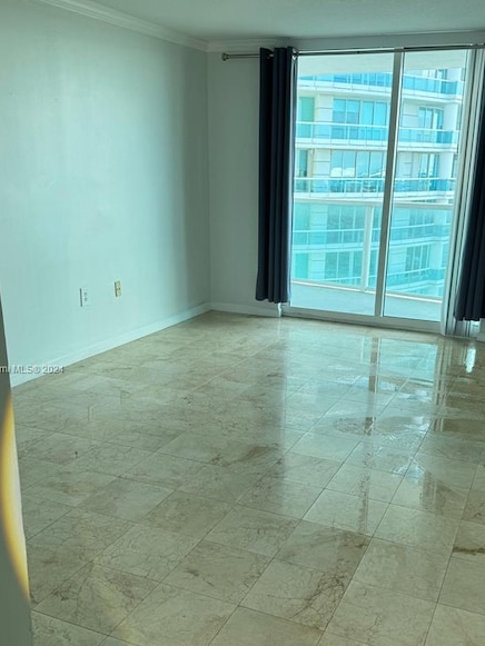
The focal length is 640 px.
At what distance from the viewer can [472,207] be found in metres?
4.87

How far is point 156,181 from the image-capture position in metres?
5.22

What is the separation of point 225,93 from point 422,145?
176 centimetres

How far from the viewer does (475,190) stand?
15.9 feet

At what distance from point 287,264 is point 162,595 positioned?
391cm

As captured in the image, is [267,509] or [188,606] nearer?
[188,606]

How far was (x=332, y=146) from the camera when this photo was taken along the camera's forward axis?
557cm

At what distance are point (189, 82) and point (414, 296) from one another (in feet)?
8.58

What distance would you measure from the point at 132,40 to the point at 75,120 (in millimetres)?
866

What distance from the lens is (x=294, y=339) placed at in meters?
5.17

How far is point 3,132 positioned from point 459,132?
10.7ft

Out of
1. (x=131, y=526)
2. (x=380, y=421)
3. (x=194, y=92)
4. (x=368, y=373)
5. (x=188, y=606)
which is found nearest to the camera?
(x=188, y=606)

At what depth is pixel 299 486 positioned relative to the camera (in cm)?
278

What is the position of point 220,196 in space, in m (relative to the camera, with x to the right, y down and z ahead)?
(-0.19, -1.14, 5.91)

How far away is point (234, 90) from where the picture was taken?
567 centimetres

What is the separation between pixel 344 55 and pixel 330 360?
2.49 meters

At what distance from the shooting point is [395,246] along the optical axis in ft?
17.9

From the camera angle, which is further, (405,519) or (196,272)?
(196,272)

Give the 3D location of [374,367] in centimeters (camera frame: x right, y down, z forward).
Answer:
(93, 32, 447)

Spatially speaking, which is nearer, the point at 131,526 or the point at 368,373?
the point at 131,526

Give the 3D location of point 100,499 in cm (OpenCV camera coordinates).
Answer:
(-59, 74, 267)

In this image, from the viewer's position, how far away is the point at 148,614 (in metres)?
1.96

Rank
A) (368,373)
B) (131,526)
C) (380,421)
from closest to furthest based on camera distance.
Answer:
1. (131,526)
2. (380,421)
3. (368,373)
